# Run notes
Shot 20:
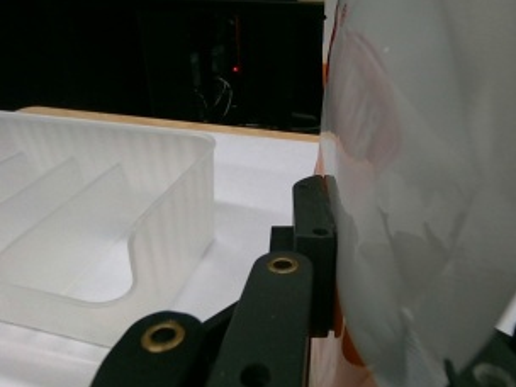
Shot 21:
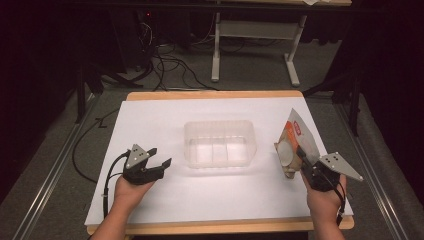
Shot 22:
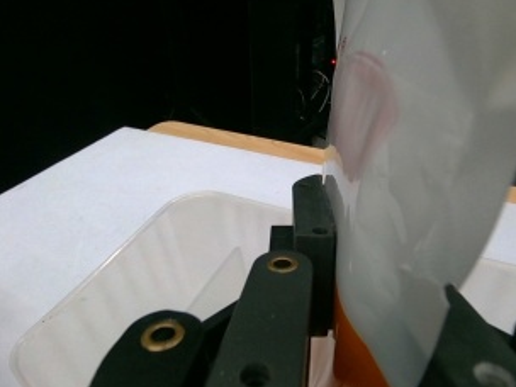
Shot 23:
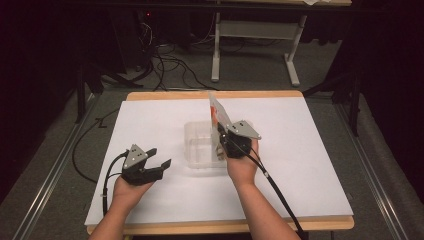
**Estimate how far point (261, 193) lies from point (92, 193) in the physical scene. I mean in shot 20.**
Just about 15.8 cm.

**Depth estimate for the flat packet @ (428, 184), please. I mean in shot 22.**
5.5 cm from the camera.

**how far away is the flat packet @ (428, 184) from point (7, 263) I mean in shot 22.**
Best guess: 36.6 cm.

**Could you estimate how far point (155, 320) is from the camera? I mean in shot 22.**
It's about 6.4 cm away.

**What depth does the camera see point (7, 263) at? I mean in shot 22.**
Approximately 32.7 cm.

